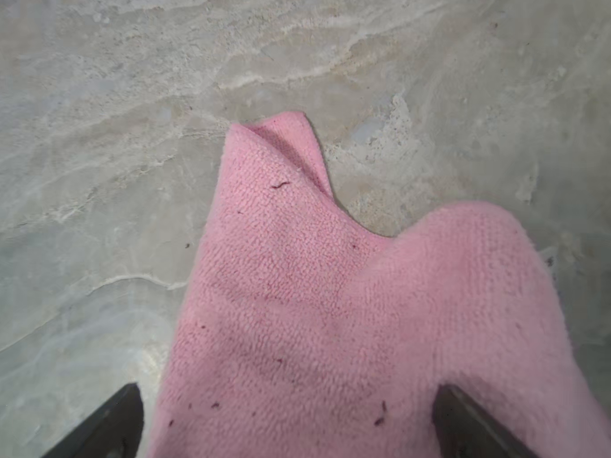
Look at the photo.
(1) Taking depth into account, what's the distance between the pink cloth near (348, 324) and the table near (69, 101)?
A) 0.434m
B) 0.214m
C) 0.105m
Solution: B
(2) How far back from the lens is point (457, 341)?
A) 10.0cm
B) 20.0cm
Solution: A
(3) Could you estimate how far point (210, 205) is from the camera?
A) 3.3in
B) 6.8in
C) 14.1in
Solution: B
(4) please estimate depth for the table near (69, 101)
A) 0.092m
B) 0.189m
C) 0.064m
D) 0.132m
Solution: B
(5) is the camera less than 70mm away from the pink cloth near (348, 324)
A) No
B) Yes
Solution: A
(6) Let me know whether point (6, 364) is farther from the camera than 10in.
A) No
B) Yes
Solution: A
